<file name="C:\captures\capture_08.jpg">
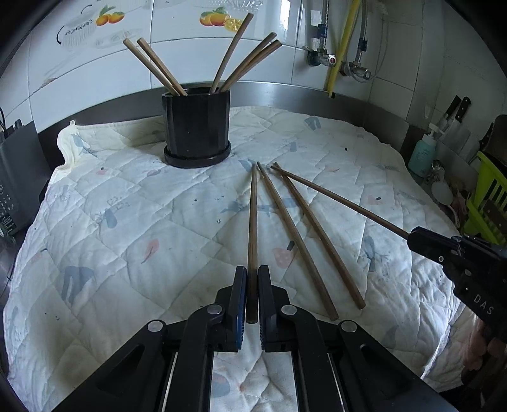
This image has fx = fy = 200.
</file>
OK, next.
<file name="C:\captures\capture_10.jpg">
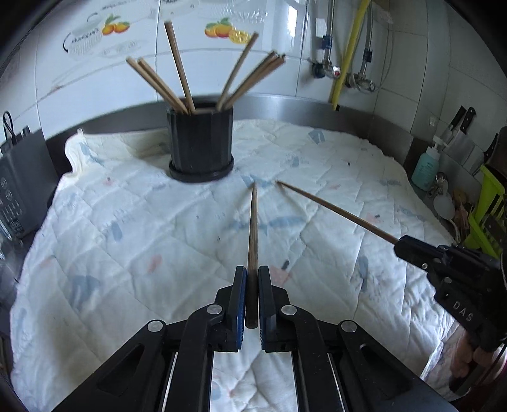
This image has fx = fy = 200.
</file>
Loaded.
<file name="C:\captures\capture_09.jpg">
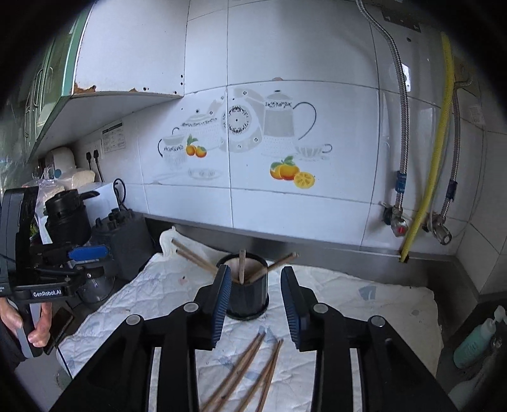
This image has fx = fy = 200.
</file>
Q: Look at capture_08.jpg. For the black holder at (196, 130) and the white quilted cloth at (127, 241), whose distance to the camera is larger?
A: The black holder, I'd say.
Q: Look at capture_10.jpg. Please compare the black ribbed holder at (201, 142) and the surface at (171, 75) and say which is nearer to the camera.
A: The closer one is the black ribbed holder at (201, 142).
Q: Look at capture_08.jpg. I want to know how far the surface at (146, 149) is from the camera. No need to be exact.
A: That's 31 centimeters.
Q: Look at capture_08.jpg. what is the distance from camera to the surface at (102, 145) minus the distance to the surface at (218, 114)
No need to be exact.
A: 5 centimeters.
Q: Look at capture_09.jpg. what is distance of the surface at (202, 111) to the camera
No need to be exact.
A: 40 centimeters or so.
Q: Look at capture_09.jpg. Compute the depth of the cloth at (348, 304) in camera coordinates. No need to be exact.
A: 38 centimeters from the camera.
